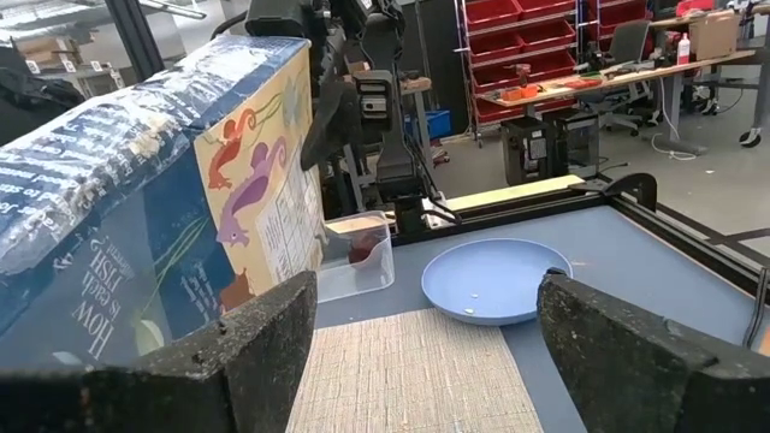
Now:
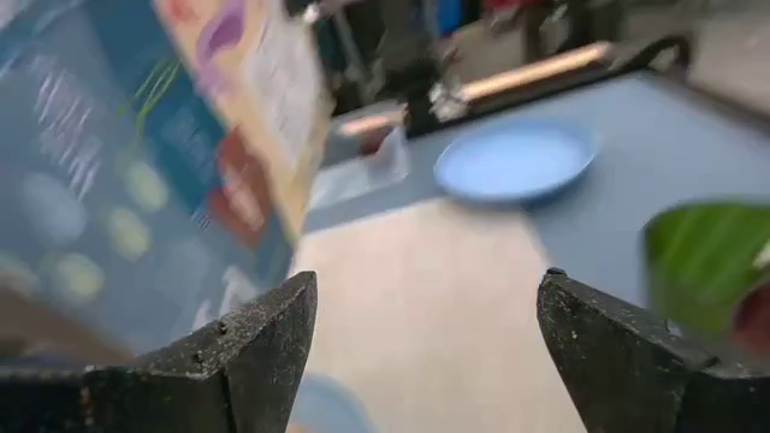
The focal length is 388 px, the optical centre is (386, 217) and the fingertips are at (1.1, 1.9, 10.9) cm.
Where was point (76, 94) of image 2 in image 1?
[114, 266]
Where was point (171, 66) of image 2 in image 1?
[197, 228]
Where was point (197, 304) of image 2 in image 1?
out of view
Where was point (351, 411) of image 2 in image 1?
out of view
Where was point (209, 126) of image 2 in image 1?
[217, 275]
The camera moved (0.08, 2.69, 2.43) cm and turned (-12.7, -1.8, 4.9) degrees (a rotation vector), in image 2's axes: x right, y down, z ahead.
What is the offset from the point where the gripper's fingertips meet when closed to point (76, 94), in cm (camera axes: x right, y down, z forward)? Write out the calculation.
Same point in image 1: (114, 266)
Lens distortion: small
Corrected for the turn = (114, 266) rotated by (12.7, 1.8, -4.9) degrees = (136, 202)
Disparity in y = 202 - 94 = 108 px
Pixels from centre = 202 - 217 = -15 px
Depth = (focal length · move down - pixels from centre · move ahead) / disparity = (388 · 2.69 - (-15) · 2.43) / 108 = (1043.72 - (-36.45)) / 108 = 1080.17 / 108 = 10.0 cm
Right of the camera = (x - centre x) · depth / focal length = (76 - 386) · 10.0 / 388 = -8.0 cm
Down from the camera = (y - centre y) · depth / focal length = (94 - 217) · 10.0 / 388 = -3.2 cm
From the fingertips = (right, down, depth) - fingertips = (-8.0, -3.2, 10.0) - (1.1, 1.9, 10.9) = (-9.1, -5.1, -0.9) cm
Between the fingers? no
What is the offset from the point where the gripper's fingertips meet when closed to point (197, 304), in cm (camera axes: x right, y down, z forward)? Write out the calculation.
Same point in image 1: out of view, so can't triangulate
Estimated depth ≈ 14.4 cm
Right of the camera = (x - centre x) · depth / focal length = (197 - 386) · 14.4 / 388 = -7.0 cm
Down from the camera = (y - centre y) · depth / focal length = (304 - 217) · 14.4 / 388 = 3.2 cm
From the fingertips = (right, down, depth) - fingertips = (-7.0, 3.2, 14.4) - (1.1, 1.9, 10.9) = (-8.1, 1.3, 3.5) cm
Between the fingers? no
